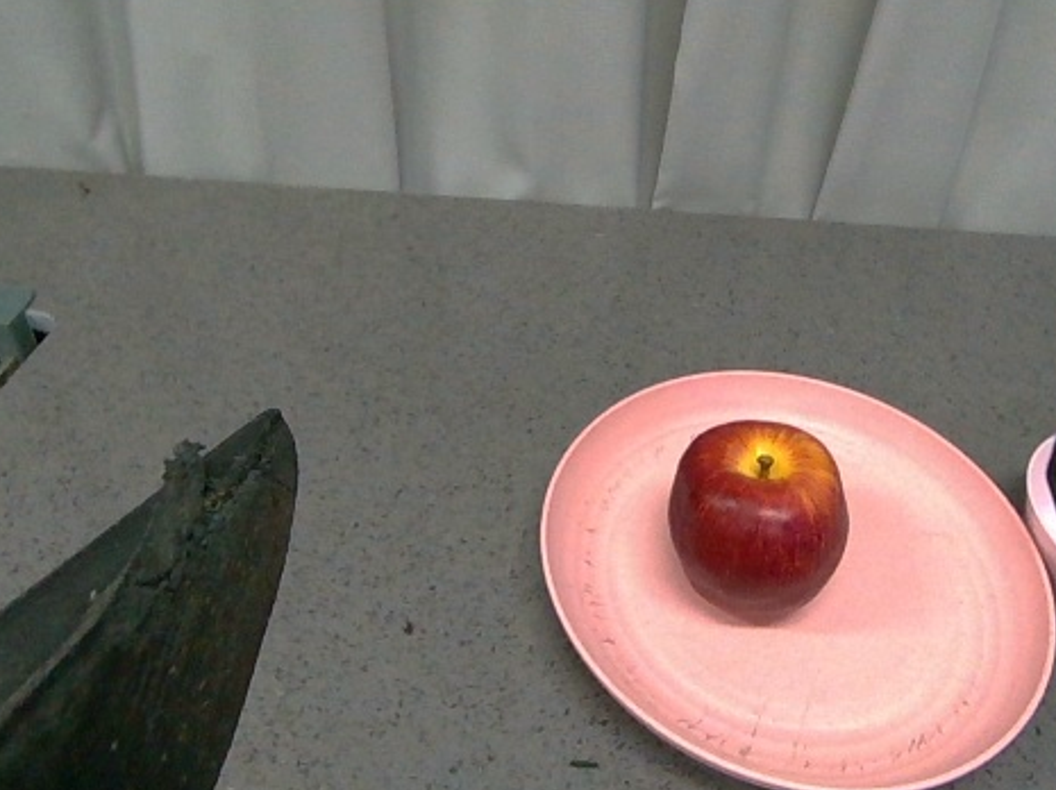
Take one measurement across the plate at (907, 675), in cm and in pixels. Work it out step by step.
Real size ≈ 22.2 cm
Edge pixels: (559, 465), (1036, 704)
Size in pixels = sqrt((1036 - 559)^2 + (704 - 465)^2) = 534 px
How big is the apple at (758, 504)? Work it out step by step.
Real size ≈ 8.2 cm
Edge pixels: (758, 421), (758, 618)
Size in pixels = 618 - 421 = 197 px
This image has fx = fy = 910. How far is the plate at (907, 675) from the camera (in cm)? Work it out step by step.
Depth = focal length * real size / size in pixels = 910 * 22.2 / 534 = 37.8 cm
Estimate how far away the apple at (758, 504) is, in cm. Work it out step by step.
Depth = focal length * real size / size in pixels = 910 * 8.2 / 197 = 37.9 cm
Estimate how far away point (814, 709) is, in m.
0.366
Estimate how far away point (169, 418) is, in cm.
49.7
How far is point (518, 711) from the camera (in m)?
0.362
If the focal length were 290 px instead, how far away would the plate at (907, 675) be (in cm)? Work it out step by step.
Depth = focal length * real size / size in pixels = 290 * 22.2 / 534 = 12.1 cm
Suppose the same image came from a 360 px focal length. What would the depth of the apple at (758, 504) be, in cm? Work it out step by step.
Depth = focal length * real size / size in pixels = 360 * 8.2 / 197 = 15.0 cm
